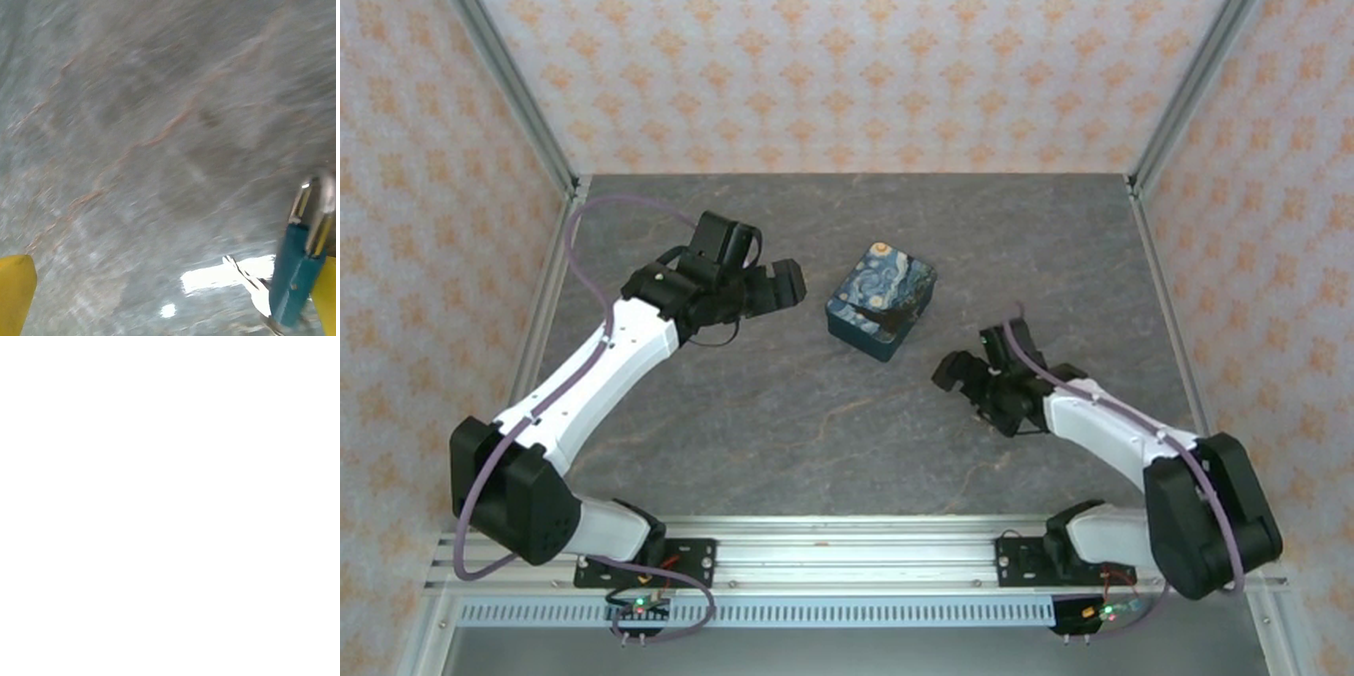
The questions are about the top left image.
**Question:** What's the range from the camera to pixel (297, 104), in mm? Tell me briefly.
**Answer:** Somewhere near 89mm.

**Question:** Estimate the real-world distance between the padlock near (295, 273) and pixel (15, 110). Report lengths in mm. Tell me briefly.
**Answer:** 157mm or so.

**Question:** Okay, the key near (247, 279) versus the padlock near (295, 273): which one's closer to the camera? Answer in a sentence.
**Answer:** That's the padlock.

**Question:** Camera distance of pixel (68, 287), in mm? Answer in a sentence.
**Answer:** Its depth is about 165mm.

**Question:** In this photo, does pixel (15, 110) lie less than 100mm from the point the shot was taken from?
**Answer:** no

